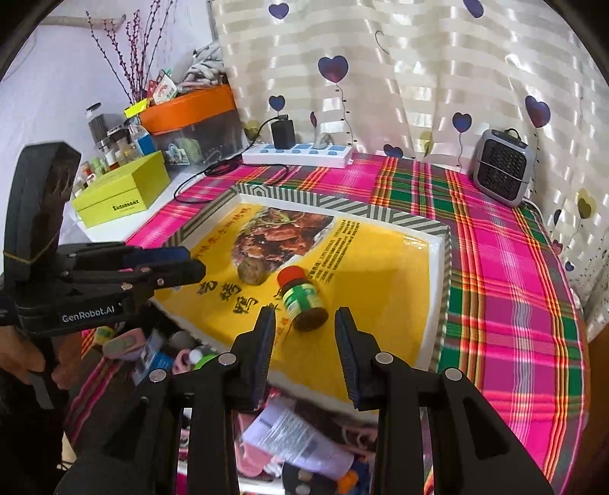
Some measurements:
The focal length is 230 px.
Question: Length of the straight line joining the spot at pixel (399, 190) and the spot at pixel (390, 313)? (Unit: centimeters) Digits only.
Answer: 25.1

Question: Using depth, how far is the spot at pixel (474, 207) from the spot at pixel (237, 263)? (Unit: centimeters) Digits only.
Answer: 38.7

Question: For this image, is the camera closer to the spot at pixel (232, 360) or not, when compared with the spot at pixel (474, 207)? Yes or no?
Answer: yes

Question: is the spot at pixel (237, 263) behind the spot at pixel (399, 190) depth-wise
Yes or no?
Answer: no

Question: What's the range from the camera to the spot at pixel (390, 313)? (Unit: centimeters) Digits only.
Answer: 20.3

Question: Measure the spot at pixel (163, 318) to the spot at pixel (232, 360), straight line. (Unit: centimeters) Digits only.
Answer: 17.0

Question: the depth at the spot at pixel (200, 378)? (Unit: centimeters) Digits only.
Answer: 6.6

